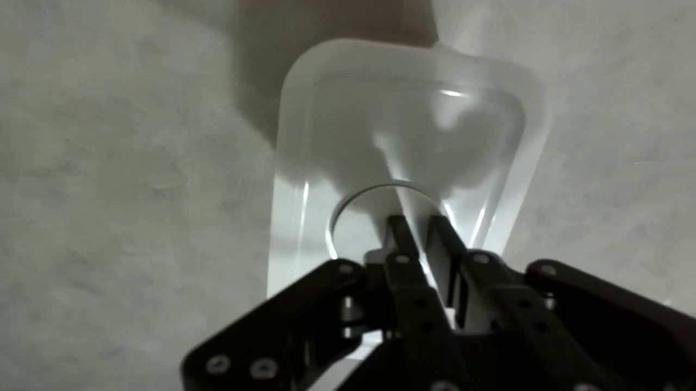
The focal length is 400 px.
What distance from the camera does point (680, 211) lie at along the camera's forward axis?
1.200ft

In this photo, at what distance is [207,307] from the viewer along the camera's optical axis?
42.6cm

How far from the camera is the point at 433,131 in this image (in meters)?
0.160

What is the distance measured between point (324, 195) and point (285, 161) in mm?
22

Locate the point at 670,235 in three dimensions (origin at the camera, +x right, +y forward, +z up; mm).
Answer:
(303, 378, -36)

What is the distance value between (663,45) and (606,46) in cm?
4.2

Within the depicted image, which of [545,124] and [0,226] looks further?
[0,226]

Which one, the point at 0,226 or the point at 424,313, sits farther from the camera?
the point at 0,226

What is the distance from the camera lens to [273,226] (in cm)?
17.6

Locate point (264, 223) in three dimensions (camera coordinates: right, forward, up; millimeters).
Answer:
(-81, 376, -25)

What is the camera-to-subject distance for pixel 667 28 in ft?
0.959

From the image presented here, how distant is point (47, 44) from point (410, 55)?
30.2 cm

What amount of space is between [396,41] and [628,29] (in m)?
0.170

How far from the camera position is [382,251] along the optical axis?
0.157 metres

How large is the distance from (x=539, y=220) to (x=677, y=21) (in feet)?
0.594

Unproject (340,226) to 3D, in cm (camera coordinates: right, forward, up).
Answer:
(-0.4, 17.4, -1.3)

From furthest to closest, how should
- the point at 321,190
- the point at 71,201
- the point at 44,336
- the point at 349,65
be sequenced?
the point at 44,336 > the point at 71,201 > the point at 321,190 > the point at 349,65

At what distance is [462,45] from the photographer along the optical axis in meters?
0.299

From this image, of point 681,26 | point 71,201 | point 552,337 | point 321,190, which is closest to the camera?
point 552,337

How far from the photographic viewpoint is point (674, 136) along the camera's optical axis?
13.07 inches

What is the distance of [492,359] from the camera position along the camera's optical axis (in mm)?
88

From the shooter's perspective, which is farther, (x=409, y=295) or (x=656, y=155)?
(x=656, y=155)

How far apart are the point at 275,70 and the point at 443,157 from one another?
192mm
